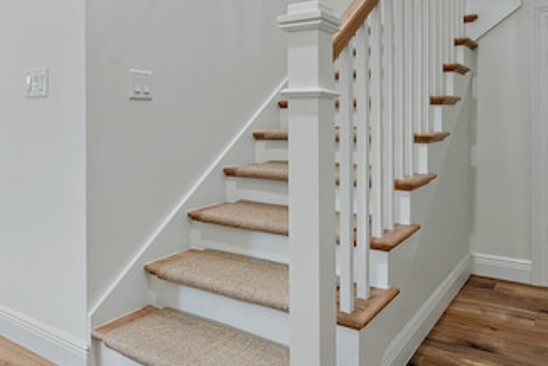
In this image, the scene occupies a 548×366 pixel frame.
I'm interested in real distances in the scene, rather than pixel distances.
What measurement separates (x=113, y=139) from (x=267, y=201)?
0.84 meters

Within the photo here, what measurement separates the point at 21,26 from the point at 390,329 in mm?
1891

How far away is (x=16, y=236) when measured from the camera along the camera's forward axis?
2.20 meters

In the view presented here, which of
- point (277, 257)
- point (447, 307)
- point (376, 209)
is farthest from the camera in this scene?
point (447, 307)

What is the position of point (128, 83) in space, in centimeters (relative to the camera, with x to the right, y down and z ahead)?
(-58, -40, 198)

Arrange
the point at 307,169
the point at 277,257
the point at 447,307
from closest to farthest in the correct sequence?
the point at 307,169 → the point at 277,257 → the point at 447,307

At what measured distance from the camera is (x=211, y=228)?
233cm

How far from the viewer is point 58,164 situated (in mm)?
1950

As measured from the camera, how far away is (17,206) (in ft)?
7.09

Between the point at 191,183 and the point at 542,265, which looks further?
the point at 542,265

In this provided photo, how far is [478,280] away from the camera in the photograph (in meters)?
3.04

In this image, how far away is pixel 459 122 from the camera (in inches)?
107

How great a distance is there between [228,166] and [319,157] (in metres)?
1.31

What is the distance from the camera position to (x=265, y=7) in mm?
2781

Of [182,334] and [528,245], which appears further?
[528,245]

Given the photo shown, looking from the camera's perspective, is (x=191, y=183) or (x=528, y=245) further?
(x=528, y=245)

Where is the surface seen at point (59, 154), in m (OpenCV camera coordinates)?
(-0.83, -0.12, 1.94)

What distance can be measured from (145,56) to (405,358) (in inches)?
62.8

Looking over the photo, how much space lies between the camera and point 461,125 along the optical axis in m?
2.77

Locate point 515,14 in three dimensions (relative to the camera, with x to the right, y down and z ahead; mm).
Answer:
(1379, -971, 2822)

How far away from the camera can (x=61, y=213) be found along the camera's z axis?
197cm

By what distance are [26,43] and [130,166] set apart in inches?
26.5

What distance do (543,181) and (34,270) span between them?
2.64 m
